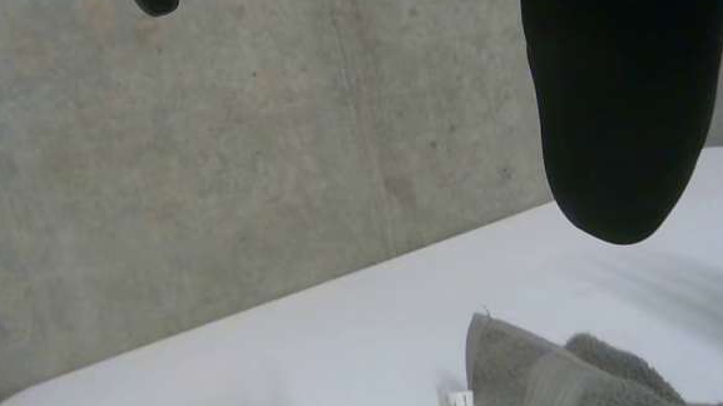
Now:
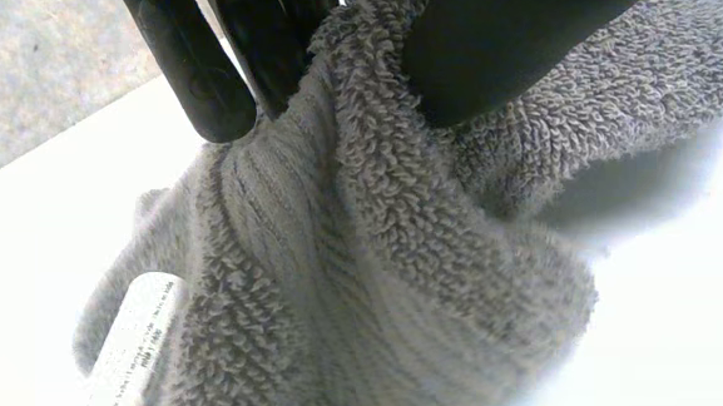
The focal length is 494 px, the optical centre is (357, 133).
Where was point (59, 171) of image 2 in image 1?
[232, 361]
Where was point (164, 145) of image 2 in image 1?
[329, 378]
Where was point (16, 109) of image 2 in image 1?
[211, 286]
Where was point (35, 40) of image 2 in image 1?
[245, 234]
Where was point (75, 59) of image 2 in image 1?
[268, 254]
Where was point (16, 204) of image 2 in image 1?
[193, 386]
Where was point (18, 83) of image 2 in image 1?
[220, 265]
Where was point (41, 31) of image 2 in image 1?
[252, 228]
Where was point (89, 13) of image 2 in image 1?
[291, 219]
